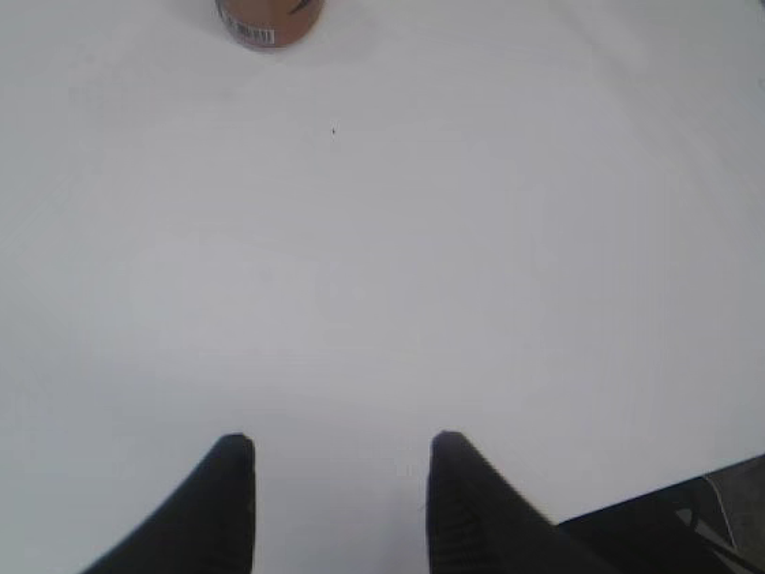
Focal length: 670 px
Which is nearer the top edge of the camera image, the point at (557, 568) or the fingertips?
the fingertips
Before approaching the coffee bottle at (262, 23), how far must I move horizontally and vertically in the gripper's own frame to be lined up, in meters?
0.037 m to the left and 0.083 m up
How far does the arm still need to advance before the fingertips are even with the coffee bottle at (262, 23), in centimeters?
roughly 25.1 cm
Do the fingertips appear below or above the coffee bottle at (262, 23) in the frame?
below
